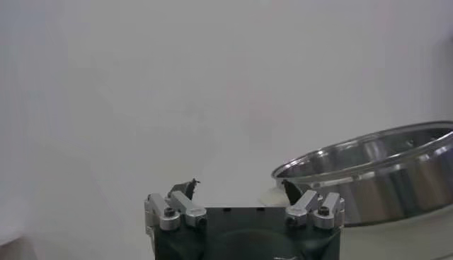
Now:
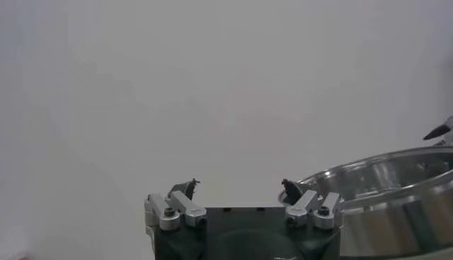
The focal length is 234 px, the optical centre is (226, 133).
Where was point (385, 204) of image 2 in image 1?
[373, 173]
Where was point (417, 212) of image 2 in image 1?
[403, 179]
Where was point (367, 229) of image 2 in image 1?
[355, 197]
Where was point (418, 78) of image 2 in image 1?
[411, 60]
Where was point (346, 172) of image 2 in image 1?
[338, 151]
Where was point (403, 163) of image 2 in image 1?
[393, 140]
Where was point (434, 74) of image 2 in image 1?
[427, 56]
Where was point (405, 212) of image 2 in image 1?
[392, 180]
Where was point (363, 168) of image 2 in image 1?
[355, 147]
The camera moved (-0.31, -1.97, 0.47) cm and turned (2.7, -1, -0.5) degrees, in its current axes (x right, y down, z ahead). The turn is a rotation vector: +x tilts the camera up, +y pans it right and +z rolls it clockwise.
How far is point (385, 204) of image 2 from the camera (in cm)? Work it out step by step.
In image 1: (373, 173)
Lens distortion: small
Corrected for the turn = (373, 173) rotated by (-2.7, 1, 0.5) degrees = (380, 186)
Disparity in y = 186 − 204 = -18 px
Pixels from centre = 186 − 133 = 53 px
Depth = (focal length × move down − pixels from centre × move ahead) ÷ disparity = (234 × (-1.97) − 53 × 0.47) ÷ (-18) = (-460.98 − 24.91) ÷ (-18) = -485.89 ÷ (-18) = 27.0 cm
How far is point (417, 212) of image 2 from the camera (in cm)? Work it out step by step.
In image 1: (403, 179)
Lens distortion: small
Corrected for the turn = (403, 179) rotated by (-2.7, 1, 0.5) degrees = (411, 193)
Disparity in y = 193 − 212 = -19 px
Pixels from centre = 193 − 133 = 60 px
Depth = (focal length × move down − pixels from centre × move ahead) ÷ disparity = (234 × (-1.97) − 60 × 0.47) ÷ (-19) = (-460.98 − 28.2) ÷ (-19) = -489.18 ÷ (-19) = 25.7 cm
